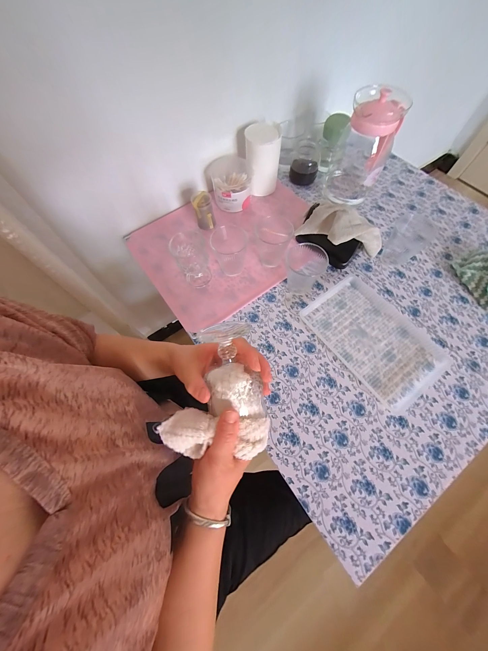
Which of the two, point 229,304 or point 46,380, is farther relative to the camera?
point 229,304

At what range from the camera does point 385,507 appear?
1.125ft

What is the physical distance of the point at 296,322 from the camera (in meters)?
0.463

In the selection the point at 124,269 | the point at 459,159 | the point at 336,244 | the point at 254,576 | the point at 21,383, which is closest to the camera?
the point at 21,383

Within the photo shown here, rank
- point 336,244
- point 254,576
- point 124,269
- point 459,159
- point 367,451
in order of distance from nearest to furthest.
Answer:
1. point 367,451
2. point 336,244
3. point 124,269
4. point 254,576
5. point 459,159

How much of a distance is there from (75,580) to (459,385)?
22.20 inches

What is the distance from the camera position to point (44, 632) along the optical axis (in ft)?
0.395

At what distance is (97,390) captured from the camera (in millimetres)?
226

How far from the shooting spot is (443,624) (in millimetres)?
666

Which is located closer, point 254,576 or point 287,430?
point 287,430

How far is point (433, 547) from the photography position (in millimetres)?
774

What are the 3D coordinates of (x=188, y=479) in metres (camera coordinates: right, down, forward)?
(-0.069, 0.191, 0.279)

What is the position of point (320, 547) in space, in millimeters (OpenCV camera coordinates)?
(253, 737, 745)

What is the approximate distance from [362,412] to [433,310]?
0.896 ft

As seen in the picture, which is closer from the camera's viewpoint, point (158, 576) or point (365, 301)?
point (158, 576)

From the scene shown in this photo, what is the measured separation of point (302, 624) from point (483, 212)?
4.193 ft

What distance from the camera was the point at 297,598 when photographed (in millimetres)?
709

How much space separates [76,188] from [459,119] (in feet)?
6.153

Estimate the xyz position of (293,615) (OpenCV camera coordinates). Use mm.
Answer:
(153, 895, 693)

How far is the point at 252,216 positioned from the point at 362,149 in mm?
424

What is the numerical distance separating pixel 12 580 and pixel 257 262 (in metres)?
0.511

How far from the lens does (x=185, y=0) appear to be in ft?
0.629

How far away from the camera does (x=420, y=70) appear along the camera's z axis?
0.925 m
